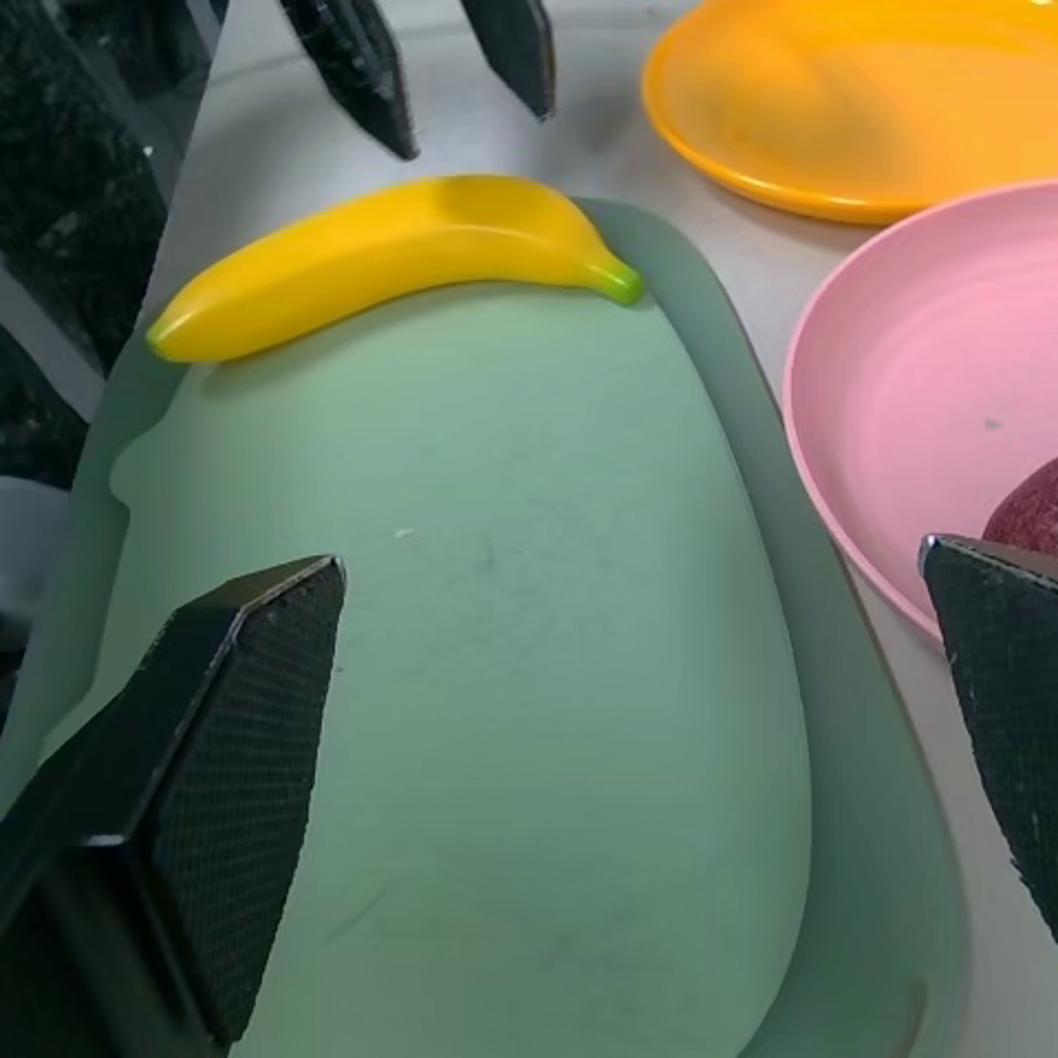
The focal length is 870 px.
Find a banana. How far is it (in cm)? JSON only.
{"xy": [413, 236], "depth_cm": 29.0}
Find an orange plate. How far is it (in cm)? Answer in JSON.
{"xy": [867, 111], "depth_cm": 35.4}
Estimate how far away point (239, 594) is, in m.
0.083
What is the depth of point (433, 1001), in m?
0.168
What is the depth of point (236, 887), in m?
0.070
